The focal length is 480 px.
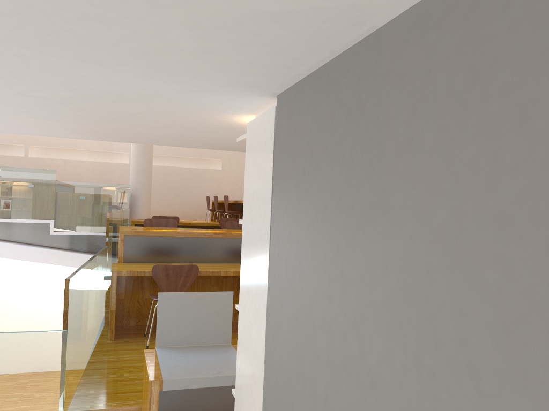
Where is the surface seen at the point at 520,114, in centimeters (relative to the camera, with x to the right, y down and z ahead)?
(29, -11, 56)

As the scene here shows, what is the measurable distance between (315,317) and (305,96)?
0.55 metres

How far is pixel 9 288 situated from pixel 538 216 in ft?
38.4

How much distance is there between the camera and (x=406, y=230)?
77 cm

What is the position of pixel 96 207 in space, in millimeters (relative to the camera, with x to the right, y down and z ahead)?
(-2783, 38, 7421)

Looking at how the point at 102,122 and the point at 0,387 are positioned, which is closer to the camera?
the point at 102,122

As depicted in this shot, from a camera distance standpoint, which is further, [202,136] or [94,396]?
[94,396]

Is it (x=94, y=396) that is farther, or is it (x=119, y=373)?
(x=119, y=373)

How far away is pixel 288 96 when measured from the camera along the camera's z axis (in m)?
1.35

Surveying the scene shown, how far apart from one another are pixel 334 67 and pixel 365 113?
0.66 feet

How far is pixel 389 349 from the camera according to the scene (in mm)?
800

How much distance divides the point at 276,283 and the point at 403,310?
0.65 meters

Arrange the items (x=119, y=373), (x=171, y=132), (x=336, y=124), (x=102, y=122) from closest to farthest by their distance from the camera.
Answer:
(x=336, y=124) < (x=102, y=122) < (x=171, y=132) < (x=119, y=373)

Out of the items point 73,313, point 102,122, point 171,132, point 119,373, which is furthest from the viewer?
point 119,373

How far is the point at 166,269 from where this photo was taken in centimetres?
393

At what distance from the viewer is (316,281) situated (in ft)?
3.63

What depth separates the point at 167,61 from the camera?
3.77 feet

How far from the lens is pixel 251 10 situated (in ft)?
2.71

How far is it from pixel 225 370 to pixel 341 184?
1788 millimetres

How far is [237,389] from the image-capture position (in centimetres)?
176

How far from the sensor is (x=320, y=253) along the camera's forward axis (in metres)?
1.09

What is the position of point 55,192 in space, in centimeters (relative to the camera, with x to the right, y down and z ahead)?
(-332, -20, 720)

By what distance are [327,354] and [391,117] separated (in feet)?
1.73
